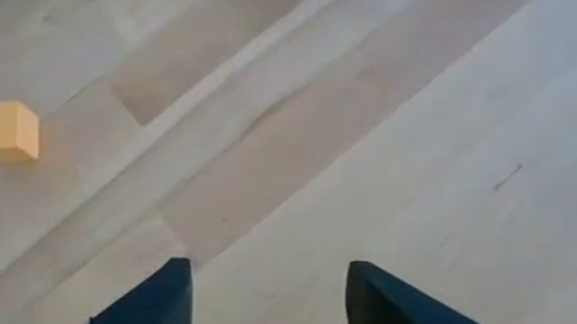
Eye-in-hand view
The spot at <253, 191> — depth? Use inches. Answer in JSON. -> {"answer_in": 12.7}
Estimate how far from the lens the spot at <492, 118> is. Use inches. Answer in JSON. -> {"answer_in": 13.5}
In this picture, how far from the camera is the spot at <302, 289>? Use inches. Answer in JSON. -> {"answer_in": 12.2}
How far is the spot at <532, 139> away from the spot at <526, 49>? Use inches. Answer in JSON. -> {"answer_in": 2.3}
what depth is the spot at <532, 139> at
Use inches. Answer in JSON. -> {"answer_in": 13.4}
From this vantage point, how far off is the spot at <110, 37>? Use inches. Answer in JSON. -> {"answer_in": 13.4}
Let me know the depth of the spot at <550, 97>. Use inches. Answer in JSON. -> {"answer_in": 13.7}
